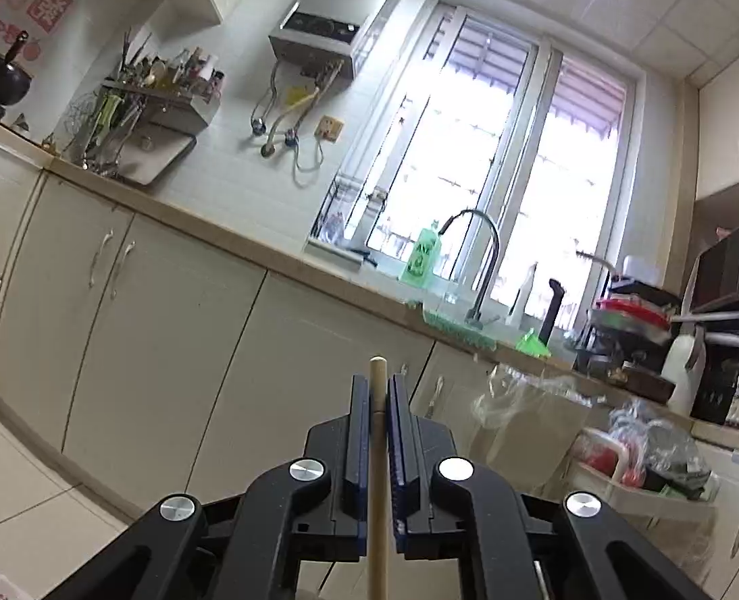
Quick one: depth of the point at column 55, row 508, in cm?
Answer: ~69.0 cm
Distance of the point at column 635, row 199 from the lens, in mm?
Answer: ~1387 mm
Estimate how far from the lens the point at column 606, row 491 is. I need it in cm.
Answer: ~56.0 cm
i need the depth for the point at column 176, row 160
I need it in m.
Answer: ~1.400 m
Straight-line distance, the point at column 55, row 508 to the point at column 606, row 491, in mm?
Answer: ~1164 mm
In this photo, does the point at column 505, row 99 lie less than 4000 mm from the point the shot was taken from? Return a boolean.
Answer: True
